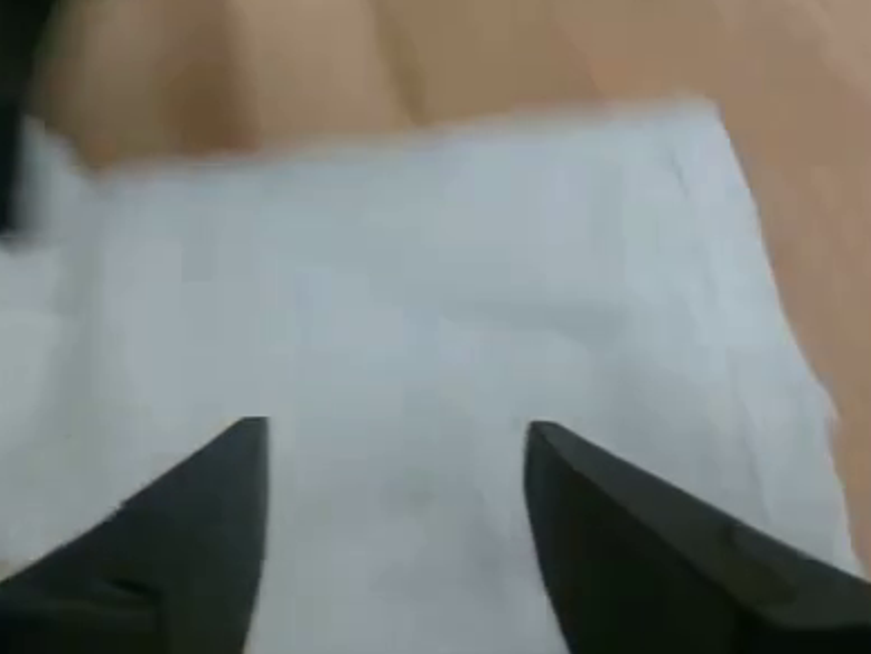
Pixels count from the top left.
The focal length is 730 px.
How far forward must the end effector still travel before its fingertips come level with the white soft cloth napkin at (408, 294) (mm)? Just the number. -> 69
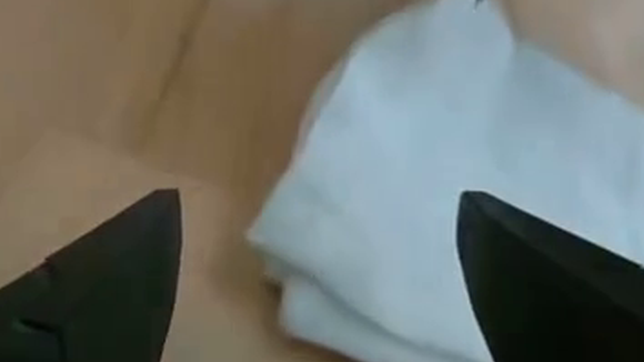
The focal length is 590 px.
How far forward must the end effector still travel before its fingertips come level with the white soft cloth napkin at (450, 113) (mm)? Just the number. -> 67
